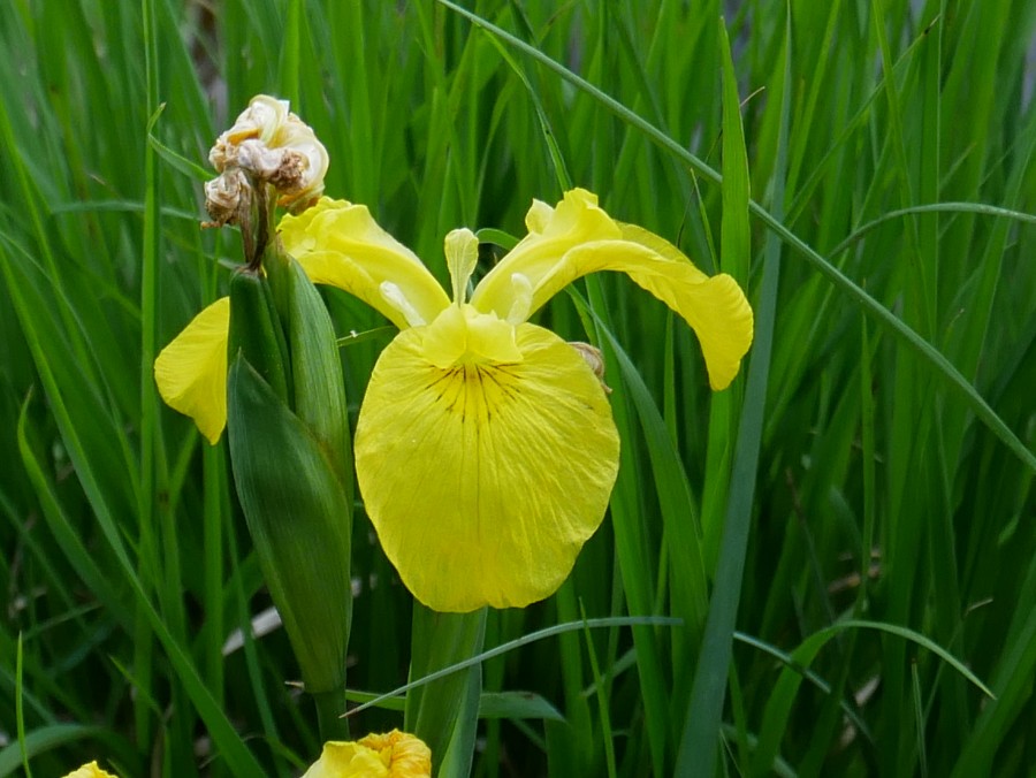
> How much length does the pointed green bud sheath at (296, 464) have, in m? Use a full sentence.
Taking its longest dimension, the pointed green bud sheath at (296, 464) measures about 0.073 meters.
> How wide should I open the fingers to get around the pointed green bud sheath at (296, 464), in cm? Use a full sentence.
The true width of the pointed green bud sheath at (296, 464) is 1.8 centimeters.
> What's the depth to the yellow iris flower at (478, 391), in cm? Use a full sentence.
The depth of the yellow iris flower at (478, 391) is 29.5 centimeters.
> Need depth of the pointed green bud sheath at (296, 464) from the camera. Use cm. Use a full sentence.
In this image, the depth of the pointed green bud sheath at (296, 464) is roughly 29.5 centimeters.
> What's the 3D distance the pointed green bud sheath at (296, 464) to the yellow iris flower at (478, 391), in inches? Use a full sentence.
Going straight from the pointed green bud sheath at (296, 464) to the yellow iris flower at (478, 391) covers 1.2 inches.
